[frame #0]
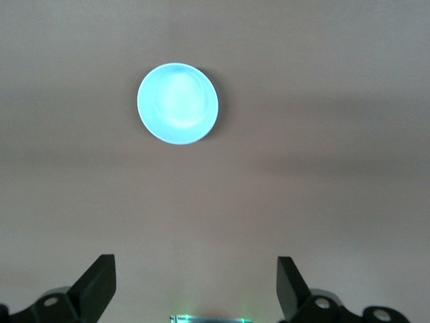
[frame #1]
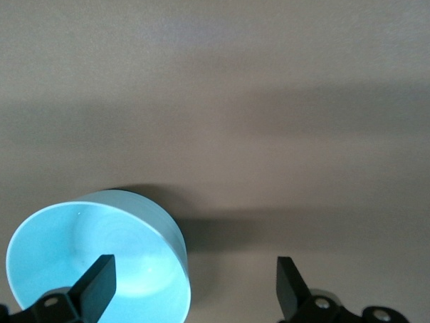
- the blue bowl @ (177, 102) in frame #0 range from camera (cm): 44.7
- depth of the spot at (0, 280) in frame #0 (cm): 62.2
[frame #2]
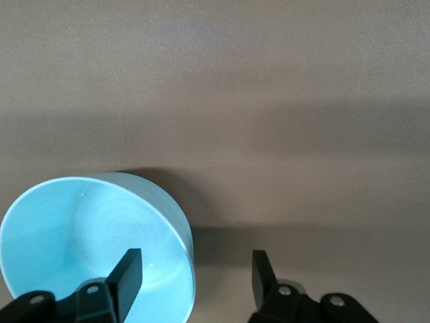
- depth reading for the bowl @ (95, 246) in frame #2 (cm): 20.1
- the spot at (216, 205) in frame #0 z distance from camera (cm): 52.1
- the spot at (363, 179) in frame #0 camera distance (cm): 48.6
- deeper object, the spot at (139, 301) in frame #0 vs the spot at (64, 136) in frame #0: spot at (139, 301) in frame #0
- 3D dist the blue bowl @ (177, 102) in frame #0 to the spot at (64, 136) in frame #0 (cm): 21.1
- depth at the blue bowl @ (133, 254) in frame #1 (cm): 21.3
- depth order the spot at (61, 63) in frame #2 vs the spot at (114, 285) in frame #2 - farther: spot at (61, 63) in frame #2
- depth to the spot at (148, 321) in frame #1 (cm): 20.3
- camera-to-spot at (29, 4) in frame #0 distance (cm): 40.3
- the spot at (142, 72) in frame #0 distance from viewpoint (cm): 43.3
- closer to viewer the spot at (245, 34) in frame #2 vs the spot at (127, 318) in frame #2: spot at (245, 34) in frame #2
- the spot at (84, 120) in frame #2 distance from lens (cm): 18.2
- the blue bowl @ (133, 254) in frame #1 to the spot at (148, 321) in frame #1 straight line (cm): 5.0
